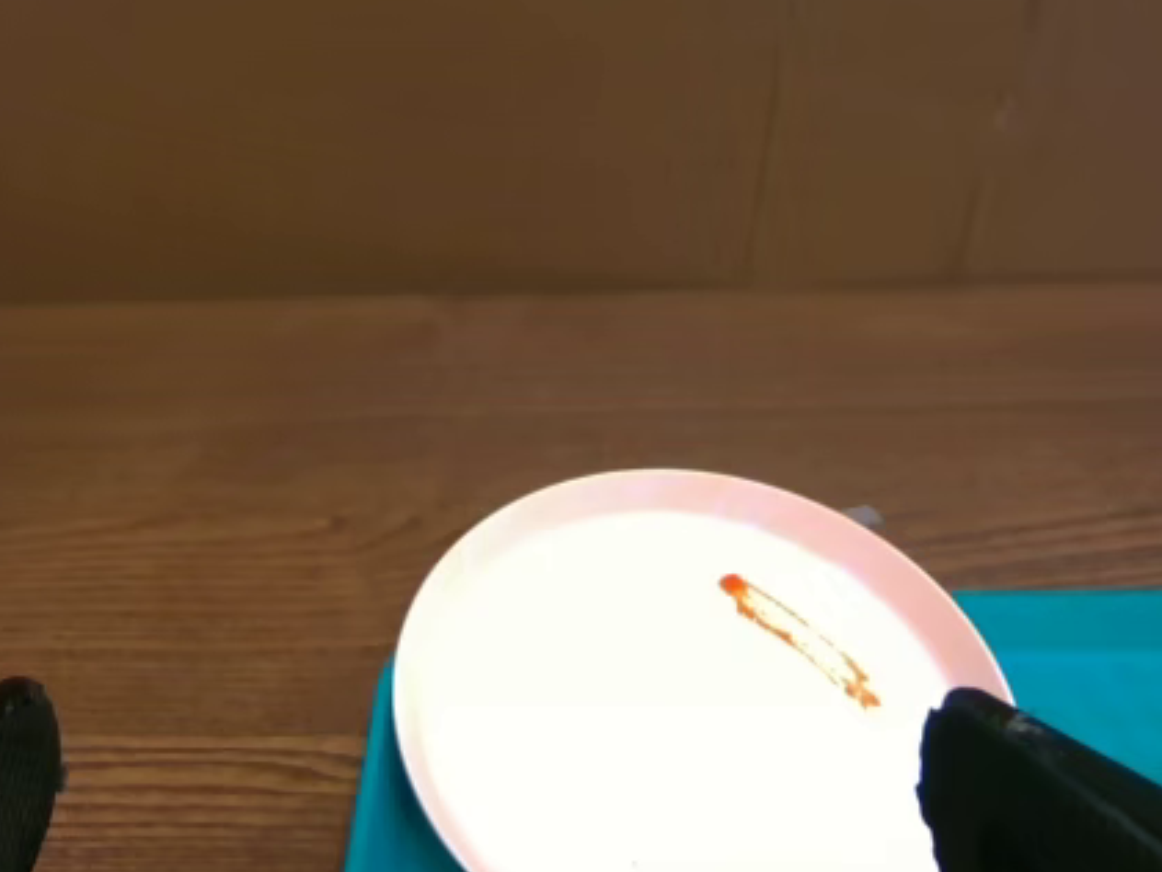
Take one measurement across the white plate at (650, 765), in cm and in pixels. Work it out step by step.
Actual size: about 18.4 cm
Edges: (396, 687), (1003, 687)
Apparent size = 1003 - 396 = 607 px
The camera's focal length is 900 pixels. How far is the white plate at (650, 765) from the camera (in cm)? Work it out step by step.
Depth = focal length * actual size / apparent size = 900 * 18.4 / 607 = 27.3 cm
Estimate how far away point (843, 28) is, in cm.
51.8
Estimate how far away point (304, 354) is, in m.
0.542
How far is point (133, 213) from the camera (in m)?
0.597
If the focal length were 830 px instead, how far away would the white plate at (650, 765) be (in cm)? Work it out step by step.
Depth = focal length * actual size / apparent size = 830 * 18.4 / 607 = 25.2 cm
